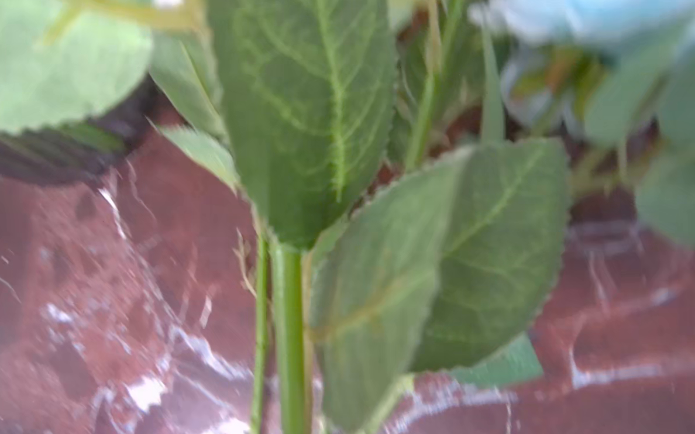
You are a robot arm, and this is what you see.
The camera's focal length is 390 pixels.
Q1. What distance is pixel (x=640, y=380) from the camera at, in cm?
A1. 17.4 centimetres or so.

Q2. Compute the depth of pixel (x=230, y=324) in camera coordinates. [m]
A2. Pixel (x=230, y=324) sits about 0.188 metres away.

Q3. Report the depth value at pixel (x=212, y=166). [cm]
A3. That's 17.7 centimetres.

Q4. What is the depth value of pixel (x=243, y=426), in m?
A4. I'd say 0.184 metres.

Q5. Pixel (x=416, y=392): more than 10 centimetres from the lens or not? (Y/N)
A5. Y

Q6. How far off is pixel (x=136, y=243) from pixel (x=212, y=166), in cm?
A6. I'd say 6.3 centimetres.

